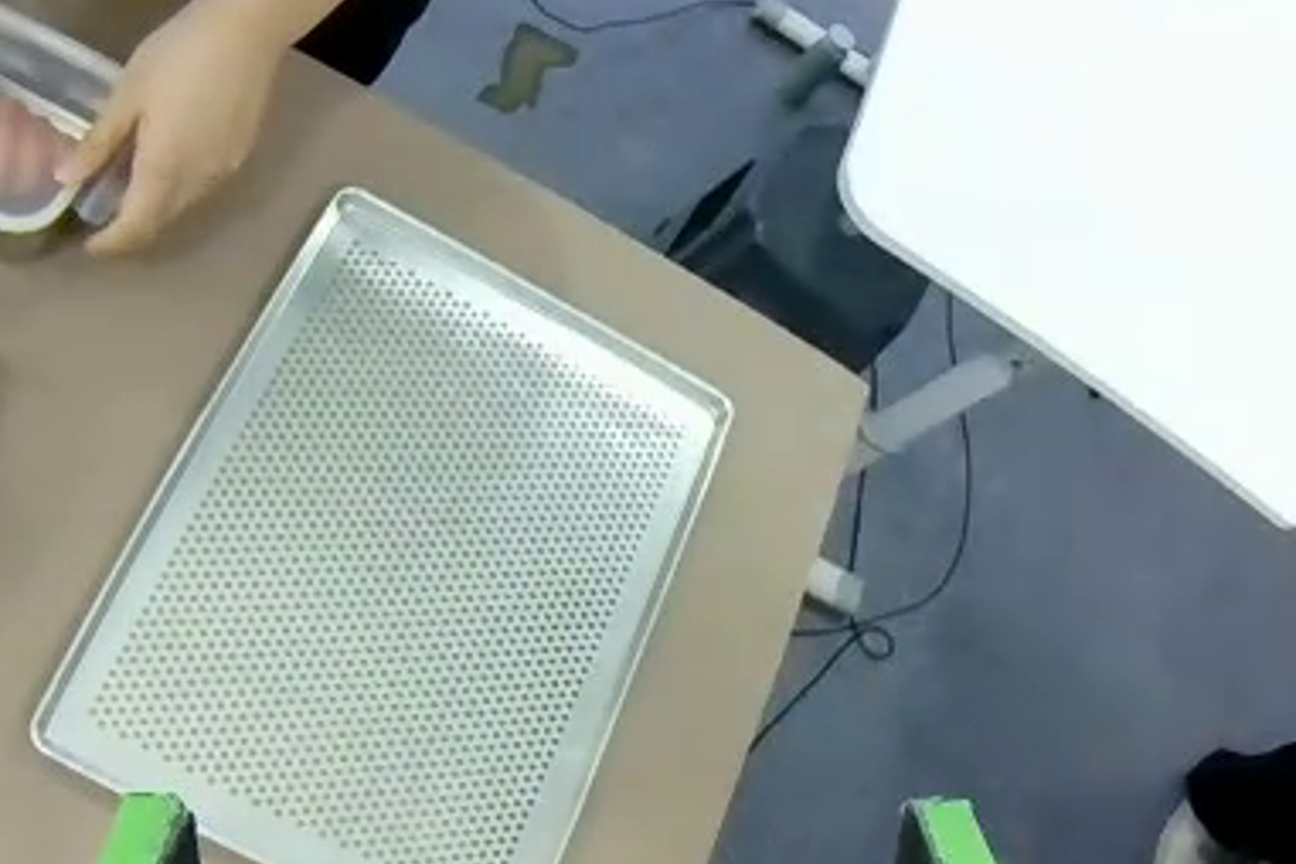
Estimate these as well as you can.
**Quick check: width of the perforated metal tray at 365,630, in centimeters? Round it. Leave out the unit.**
31

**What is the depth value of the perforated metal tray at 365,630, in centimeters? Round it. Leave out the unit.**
72

